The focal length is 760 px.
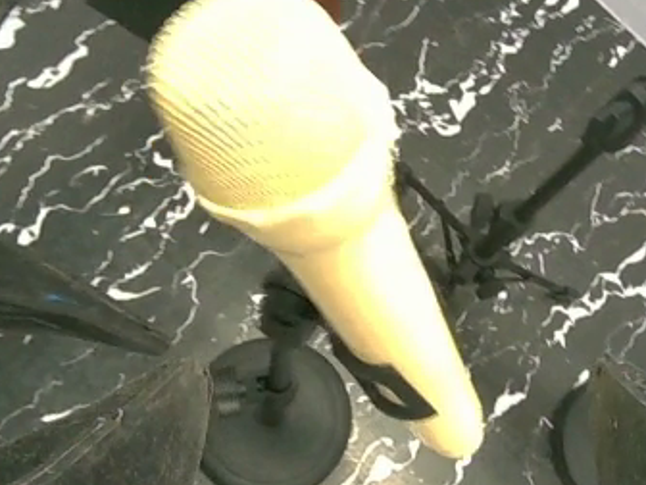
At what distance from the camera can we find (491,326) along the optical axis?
0.59 m

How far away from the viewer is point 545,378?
578mm

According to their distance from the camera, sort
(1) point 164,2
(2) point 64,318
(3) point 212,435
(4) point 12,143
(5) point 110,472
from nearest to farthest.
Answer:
1. (5) point 110,472
2. (2) point 64,318
3. (1) point 164,2
4. (3) point 212,435
5. (4) point 12,143

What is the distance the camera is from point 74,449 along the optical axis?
97 millimetres

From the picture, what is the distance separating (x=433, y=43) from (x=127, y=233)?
303mm

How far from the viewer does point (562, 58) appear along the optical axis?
66.8cm

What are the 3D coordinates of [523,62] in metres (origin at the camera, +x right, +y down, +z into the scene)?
(0.179, -0.160, 0.662)

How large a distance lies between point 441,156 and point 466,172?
0.02 m

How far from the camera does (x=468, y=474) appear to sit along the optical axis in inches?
21.61

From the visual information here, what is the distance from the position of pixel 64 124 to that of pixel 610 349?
1.520 ft

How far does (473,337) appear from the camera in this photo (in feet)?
1.91

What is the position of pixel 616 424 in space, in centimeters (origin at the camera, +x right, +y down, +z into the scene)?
(5.1, 3.1, 12.4)

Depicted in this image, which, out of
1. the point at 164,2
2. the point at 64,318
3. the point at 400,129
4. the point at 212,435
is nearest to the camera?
the point at 64,318

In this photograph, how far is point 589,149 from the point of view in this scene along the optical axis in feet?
1.14

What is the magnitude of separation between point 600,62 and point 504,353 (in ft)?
0.95

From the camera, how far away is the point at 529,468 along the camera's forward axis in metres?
0.56

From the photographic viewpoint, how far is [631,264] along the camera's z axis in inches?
24.22

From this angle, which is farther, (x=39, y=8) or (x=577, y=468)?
(x=39, y=8)

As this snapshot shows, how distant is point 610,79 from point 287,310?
20.07 inches

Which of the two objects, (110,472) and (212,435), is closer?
(110,472)

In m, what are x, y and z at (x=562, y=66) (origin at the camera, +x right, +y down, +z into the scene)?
(0.216, -0.158, 0.666)

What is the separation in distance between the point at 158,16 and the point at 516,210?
260mm

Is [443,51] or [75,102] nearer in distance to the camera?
[75,102]
